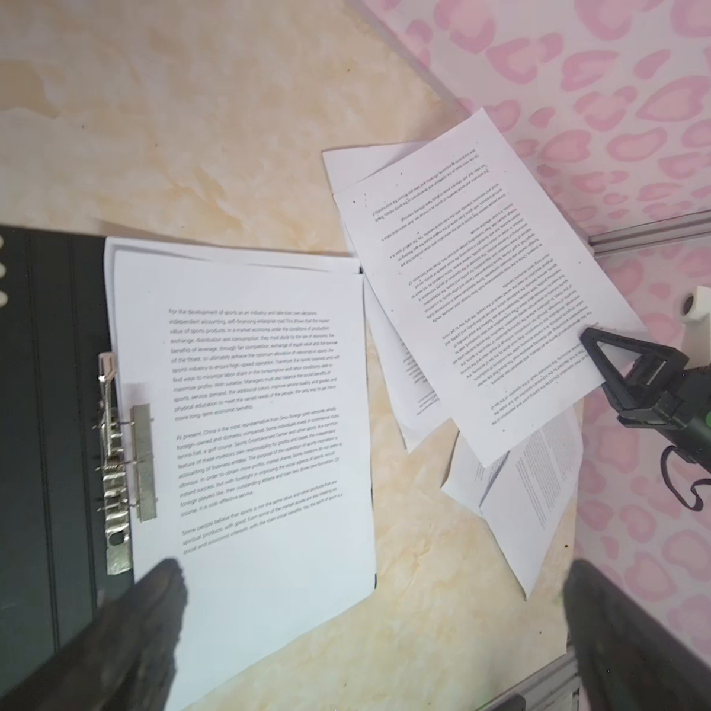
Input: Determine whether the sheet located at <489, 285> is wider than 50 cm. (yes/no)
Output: No.
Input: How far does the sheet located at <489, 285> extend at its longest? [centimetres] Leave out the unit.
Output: 30.0
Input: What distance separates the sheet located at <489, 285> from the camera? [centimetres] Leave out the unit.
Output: 41.7
